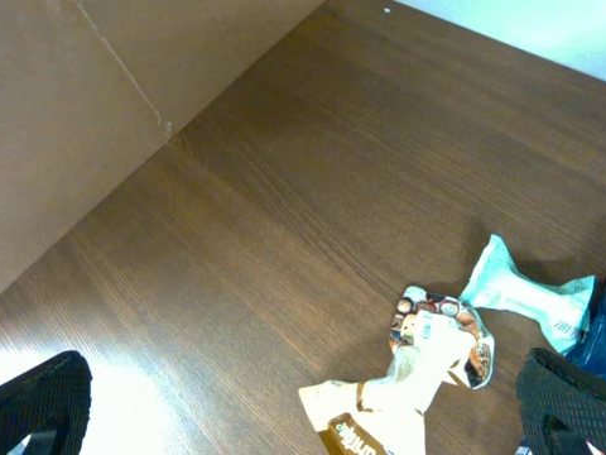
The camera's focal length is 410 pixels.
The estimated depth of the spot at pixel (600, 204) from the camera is 452 mm.
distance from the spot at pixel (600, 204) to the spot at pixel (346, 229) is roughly 293 mm
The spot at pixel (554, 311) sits 375 mm from the camera.
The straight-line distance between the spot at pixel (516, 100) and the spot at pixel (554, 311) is 304 mm.
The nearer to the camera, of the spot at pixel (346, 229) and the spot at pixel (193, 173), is the spot at pixel (346, 229).
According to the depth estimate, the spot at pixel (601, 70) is 518 mm from the camera.
